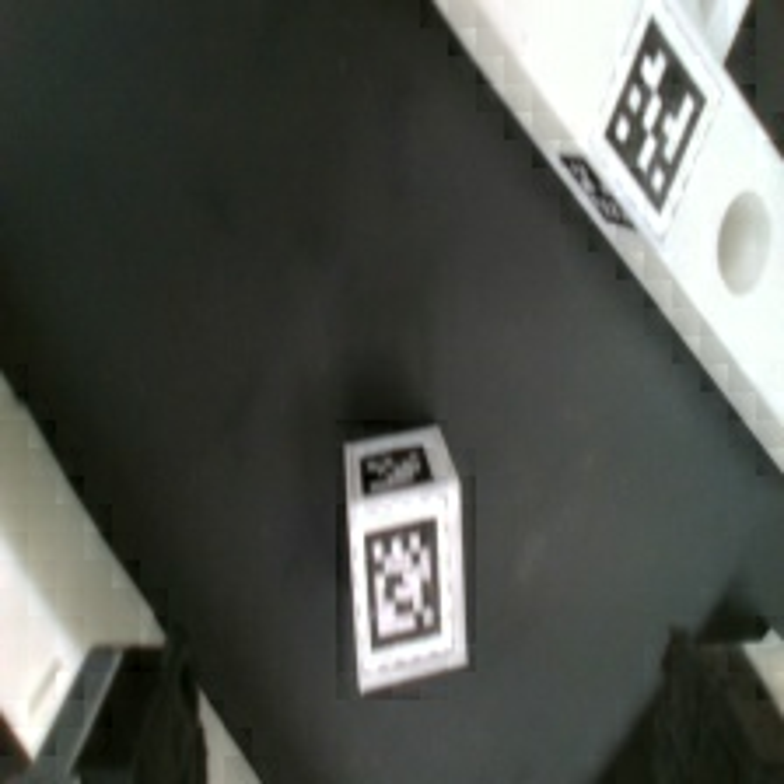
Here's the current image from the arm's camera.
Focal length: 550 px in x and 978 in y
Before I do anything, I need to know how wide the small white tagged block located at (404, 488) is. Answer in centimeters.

2.9 centimeters

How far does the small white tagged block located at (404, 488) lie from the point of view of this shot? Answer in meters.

0.150 meters

